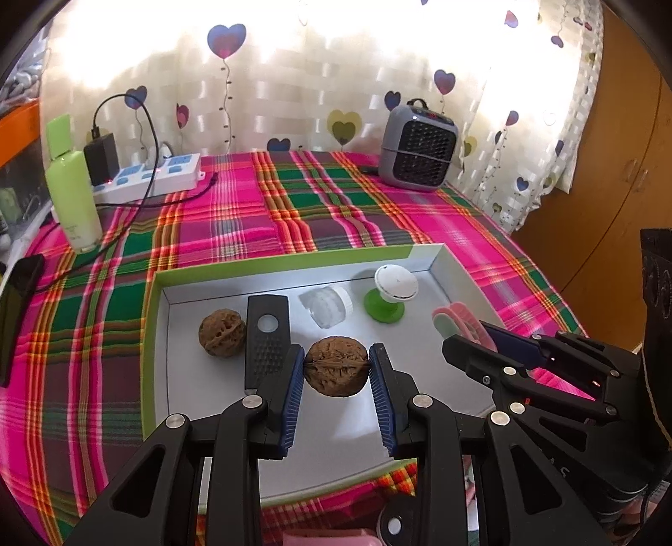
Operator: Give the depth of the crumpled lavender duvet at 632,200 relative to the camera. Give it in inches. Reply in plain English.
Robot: This image doesn't seem to have a crumpled lavender duvet in it.
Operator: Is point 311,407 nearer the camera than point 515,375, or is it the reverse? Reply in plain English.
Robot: Of point 311,407 and point 515,375, the lower depth value goes to point 515,375.
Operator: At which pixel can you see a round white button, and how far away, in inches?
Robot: 267,323, 6 inches
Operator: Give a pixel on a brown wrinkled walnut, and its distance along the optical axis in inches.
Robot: 335,372, 4 inches
